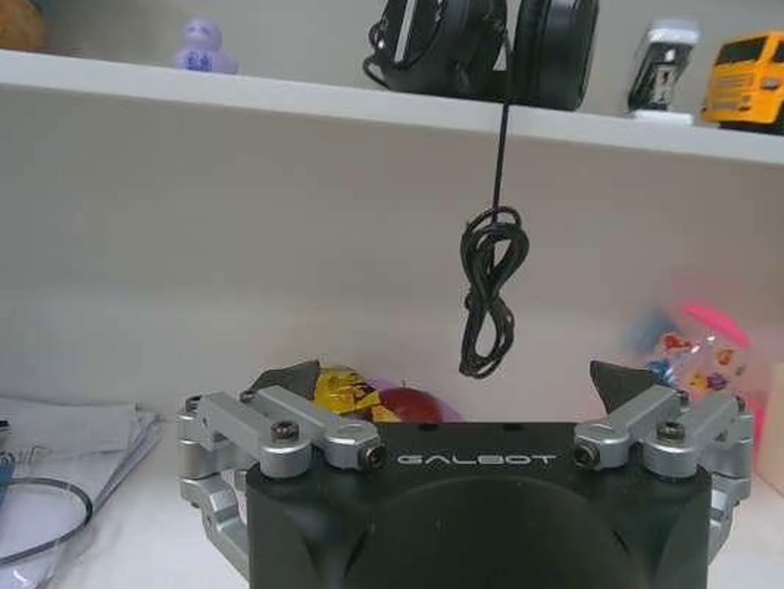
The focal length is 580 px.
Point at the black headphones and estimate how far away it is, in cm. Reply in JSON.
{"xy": [480, 15], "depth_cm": 36.7}
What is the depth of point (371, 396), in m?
0.53
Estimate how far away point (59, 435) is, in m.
0.53
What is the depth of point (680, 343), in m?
0.59
